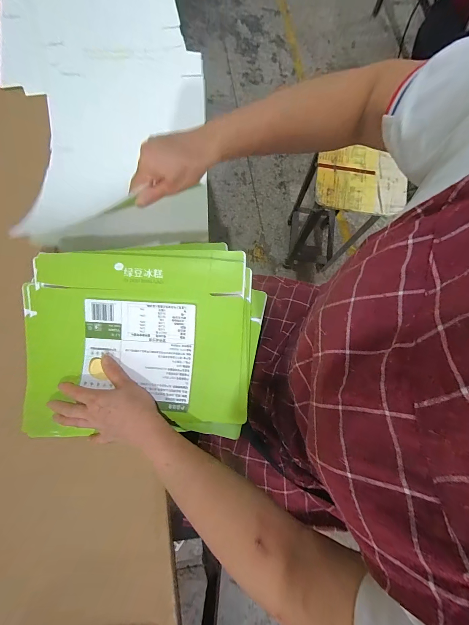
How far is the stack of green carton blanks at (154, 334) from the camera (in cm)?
36.0
